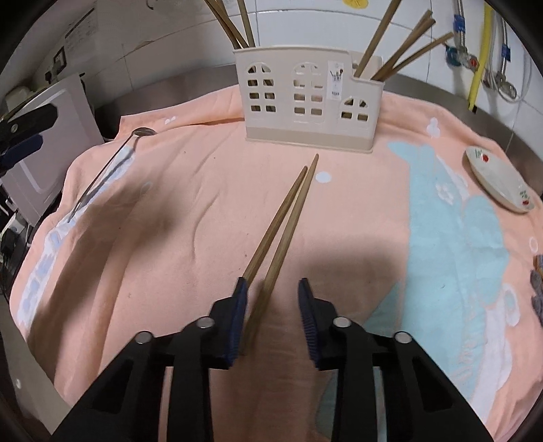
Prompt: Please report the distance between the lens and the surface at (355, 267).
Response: 153 mm.

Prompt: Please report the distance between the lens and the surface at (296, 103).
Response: 231 mm.

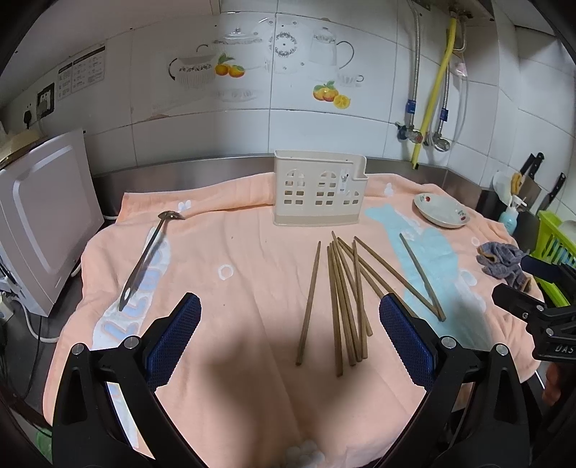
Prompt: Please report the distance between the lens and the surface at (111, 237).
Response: 314 mm.

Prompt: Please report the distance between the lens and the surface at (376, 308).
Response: 288 mm.

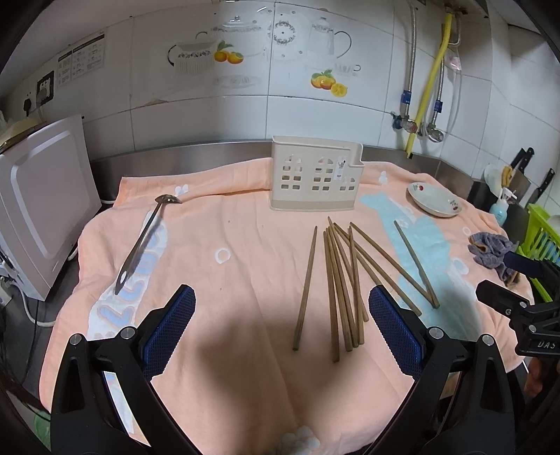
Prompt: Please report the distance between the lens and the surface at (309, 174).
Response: 403 mm.

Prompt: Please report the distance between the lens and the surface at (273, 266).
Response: 315 mm.

